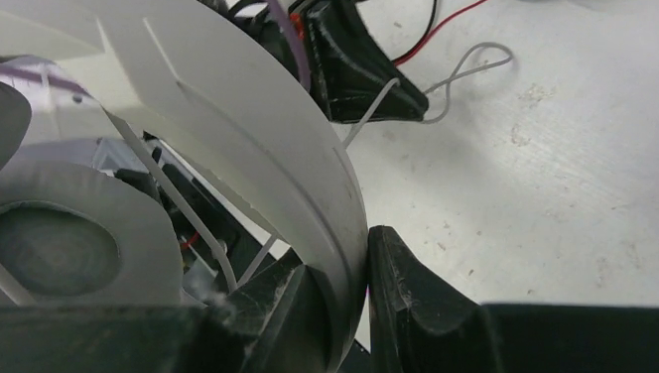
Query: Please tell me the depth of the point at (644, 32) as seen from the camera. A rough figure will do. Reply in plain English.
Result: In this image, the depth of the point at (644, 32) is roughly 39 cm.
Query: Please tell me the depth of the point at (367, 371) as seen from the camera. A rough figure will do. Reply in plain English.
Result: In this image, the depth of the point at (367, 371) is roughly 51 cm.
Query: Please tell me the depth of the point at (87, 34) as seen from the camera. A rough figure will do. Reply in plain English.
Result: In this image, the depth of the point at (87, 34) is roughly 8 cm.
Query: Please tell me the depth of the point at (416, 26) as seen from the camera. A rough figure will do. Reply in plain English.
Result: In this image, the depth of the point at (416, 26) is roughly 52 cm.
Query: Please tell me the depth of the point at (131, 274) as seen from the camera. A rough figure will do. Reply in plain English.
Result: In this image, the depth of the point at (131, 274) is roughly 18 cm.
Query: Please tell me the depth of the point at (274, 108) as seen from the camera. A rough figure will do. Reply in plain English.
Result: In this image, the depth of the point at (274, 108) is roughly 9 cm.
